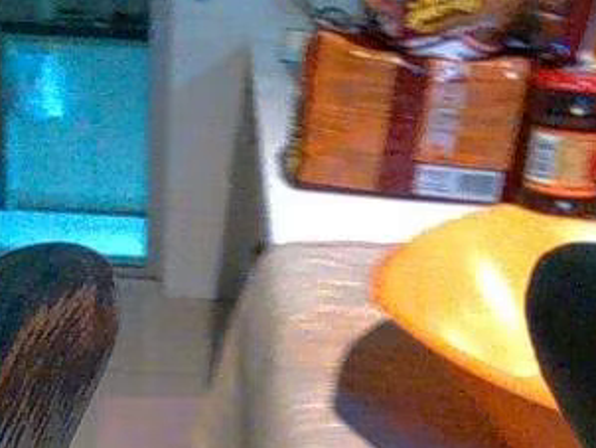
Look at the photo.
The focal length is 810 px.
The surface at (470, 8) is farther from the camera than the surface at (368, 401) by twenty-seven centimetres.
The depth at the surface at (46, 328) is eight centimetres.
Looking at the surface at (267, 147) and the surface at (443, 237), what sits nearer the lens is the surface at (443, 237).
Of the surface at (28, 445) and the surface at (352, 431), the shallower in depth is the surface at (28, 445).
In this image, the depth of the bowl at (486, 304) is roughly thirty-five centimetres.
